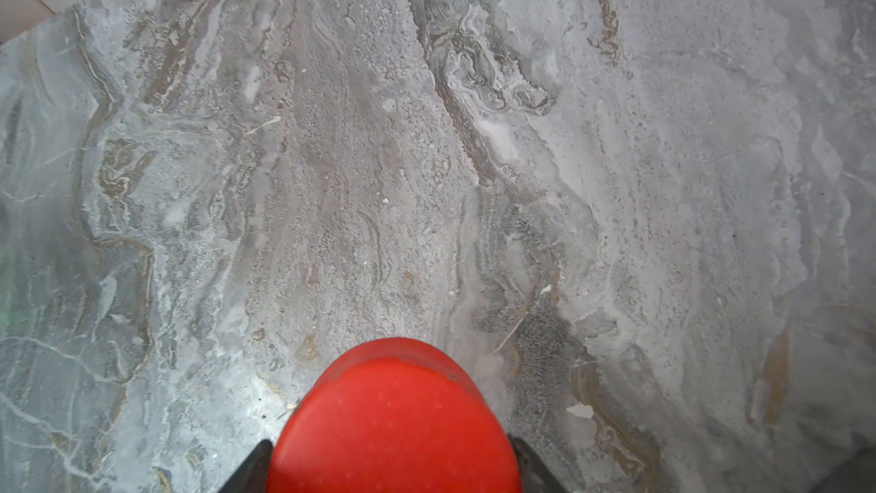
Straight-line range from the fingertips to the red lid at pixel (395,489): 1.1 inches.
